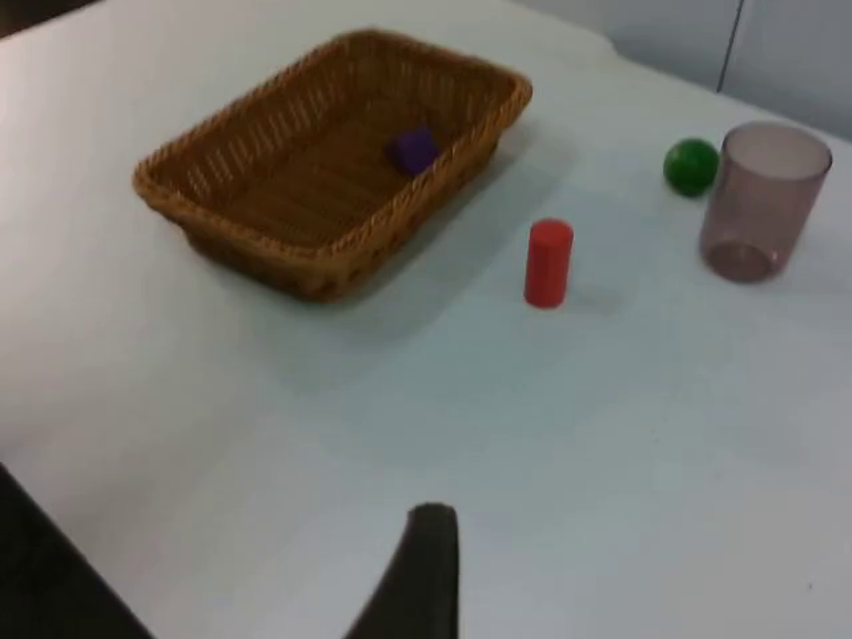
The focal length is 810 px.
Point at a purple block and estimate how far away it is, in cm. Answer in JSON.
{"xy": [413, 152], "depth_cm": 66.6}
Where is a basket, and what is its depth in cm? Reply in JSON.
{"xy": [282, 187], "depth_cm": 67.2}
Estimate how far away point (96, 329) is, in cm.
57.1
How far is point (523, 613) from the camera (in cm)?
42.3
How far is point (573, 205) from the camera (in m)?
0.663
